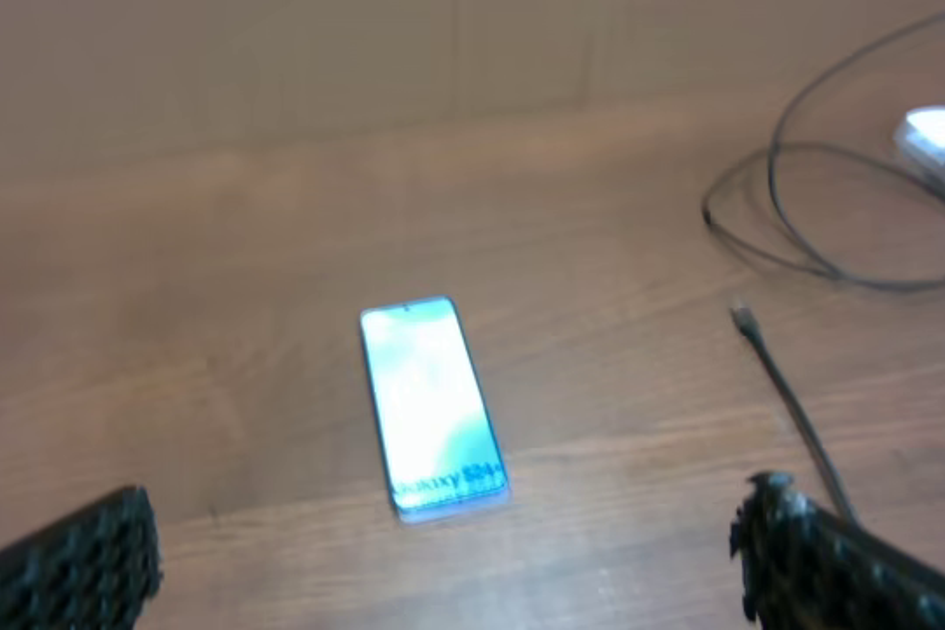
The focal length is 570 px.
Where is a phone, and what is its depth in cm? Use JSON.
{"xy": [443, 464], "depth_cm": 36.8}
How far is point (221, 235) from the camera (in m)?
0.497
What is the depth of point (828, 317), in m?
0.446
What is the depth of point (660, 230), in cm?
50.1
